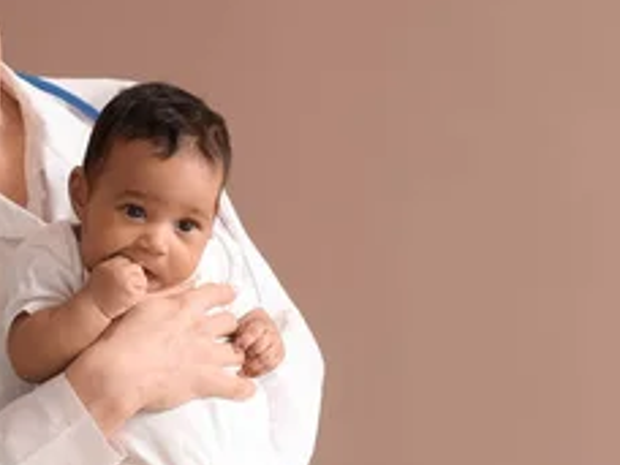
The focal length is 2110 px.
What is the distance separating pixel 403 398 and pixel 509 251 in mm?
335

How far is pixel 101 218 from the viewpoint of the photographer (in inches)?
79.0

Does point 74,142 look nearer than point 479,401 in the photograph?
Yes

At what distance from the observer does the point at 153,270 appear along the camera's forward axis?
2.03 m

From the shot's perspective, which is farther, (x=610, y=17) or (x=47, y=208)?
(x=610, y=17)

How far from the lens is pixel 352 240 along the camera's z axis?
3.91 meters

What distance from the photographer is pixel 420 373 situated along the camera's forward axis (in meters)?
3.89

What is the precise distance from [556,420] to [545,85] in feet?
2.02

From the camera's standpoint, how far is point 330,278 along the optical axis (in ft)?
12.8

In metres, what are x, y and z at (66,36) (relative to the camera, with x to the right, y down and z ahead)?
(-0.46, -0.37, 4.00)

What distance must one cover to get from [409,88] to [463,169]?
0.18m

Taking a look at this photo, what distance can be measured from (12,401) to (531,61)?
77.6 inches

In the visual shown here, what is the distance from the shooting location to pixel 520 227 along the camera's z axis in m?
3.87

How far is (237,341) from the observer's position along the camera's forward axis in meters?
2.14

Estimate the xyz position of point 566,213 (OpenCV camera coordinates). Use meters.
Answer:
(0.47, -0.03, 3.86)

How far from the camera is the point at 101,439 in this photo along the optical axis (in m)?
1.94

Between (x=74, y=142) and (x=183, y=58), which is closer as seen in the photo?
(x=74, y=142)

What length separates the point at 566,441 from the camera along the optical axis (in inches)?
152

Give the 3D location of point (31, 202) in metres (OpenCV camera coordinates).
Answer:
(-0.29, -0.03, 2.21)

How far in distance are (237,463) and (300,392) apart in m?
0.26

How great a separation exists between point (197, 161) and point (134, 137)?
6 centimetres
